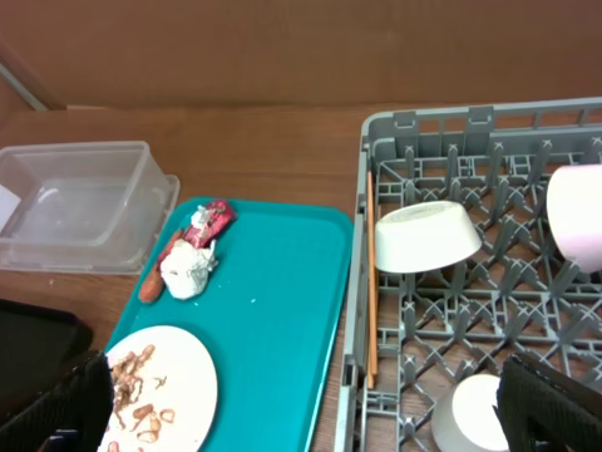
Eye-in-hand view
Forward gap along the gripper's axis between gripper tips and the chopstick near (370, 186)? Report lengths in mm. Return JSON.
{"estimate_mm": 407}
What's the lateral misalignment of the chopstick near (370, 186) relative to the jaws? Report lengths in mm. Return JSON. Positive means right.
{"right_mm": 80}
